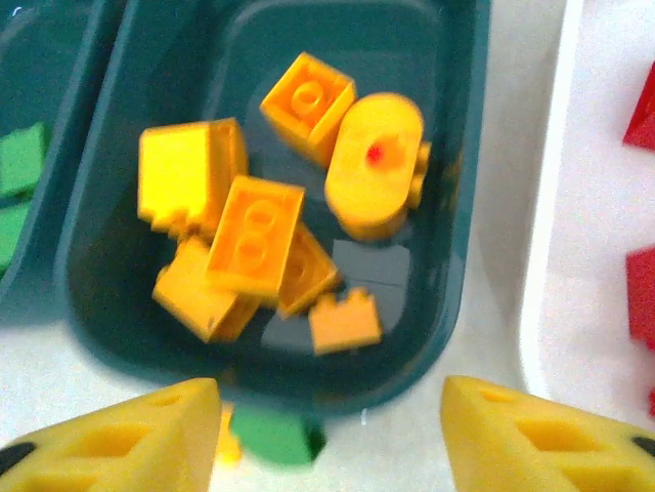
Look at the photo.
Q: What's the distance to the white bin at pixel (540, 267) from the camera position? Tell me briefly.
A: The distance between the lens and the white bin at pixel (540, 267) is 12.9 centimeters.
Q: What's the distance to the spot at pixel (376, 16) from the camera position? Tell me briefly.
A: The distance between the lens and the spot at pixel (376, 16) is 23.2 centimeters.
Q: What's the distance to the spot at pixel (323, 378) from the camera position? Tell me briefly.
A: The distance between the lens and the spot at pixel (323, 378) is 17.9 centimeters.
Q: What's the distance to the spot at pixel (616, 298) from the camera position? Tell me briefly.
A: The distance between the lens and the spot at pixel (616, 298) is 17.9 centimeters.
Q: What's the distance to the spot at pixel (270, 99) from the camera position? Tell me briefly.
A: The distance between the lens and the spot at pixel (270, 99) is 19.0 centimeters.
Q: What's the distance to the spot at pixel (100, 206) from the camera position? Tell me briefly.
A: The distance between the lens and the spot at pixel (100, 206) is 18.2 centimeters.
